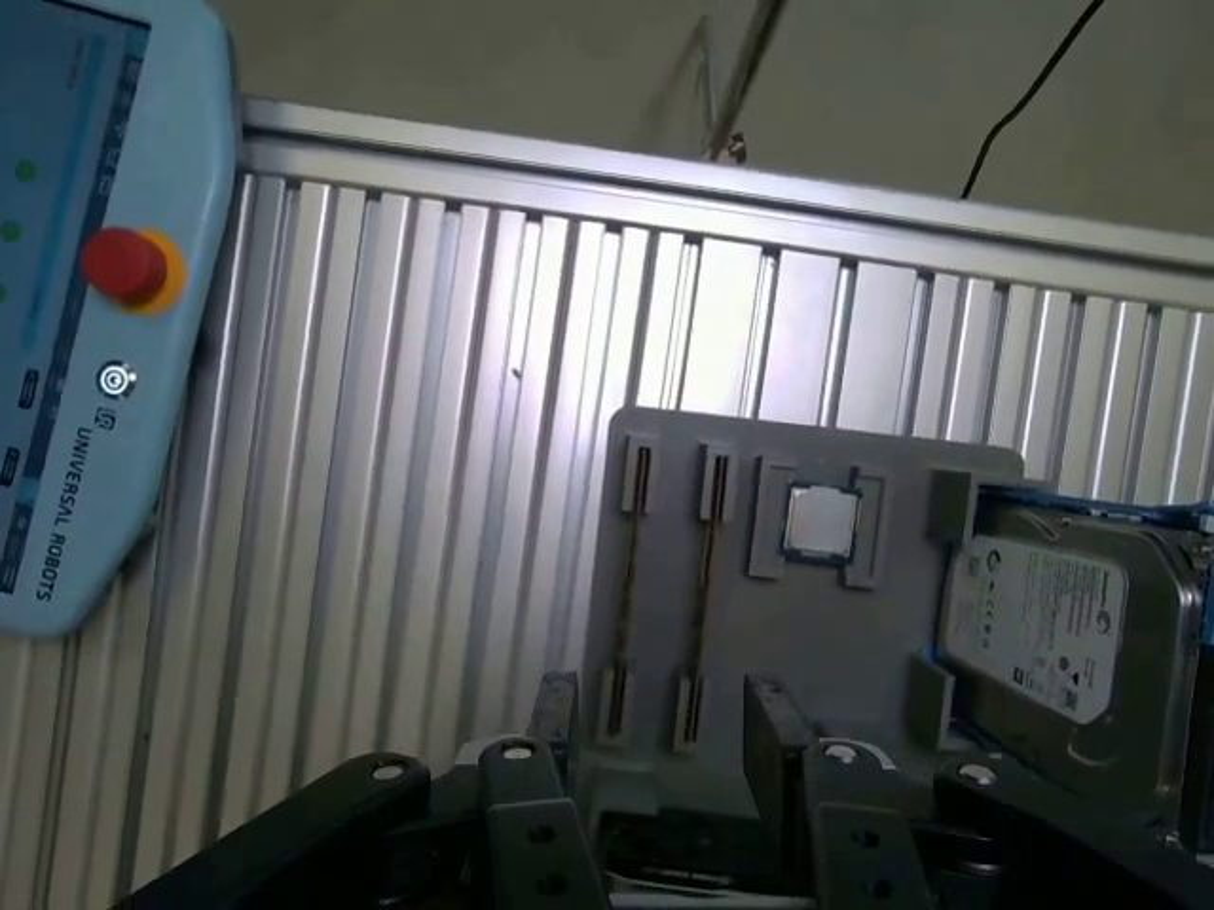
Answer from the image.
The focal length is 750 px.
### Which half of the picture (left or right) would you mask so that the square processor chip at (x=820, y=514) stays visible?
Left.

### If the arm was aimed at the square processor chip at (x=820, y=514) but stopped at the light blue control tablet at (x=86, y=285), on which side of its target did it miss, left or right?
Left.

### Put a dot at the midpoint of the light blue control tablet at (x=86, y=285) and the ram at (x=702, y=588): is the light blue control tablet at (x=86, y=285) to the dot's right or left?
Left.

### If you swept your eyes up from the bottom edge of the picture, which of the light blue control tablet at (x=86, y=285) or the square processor chip at (x=820, y=514) would you come to first?
The square processor chip.

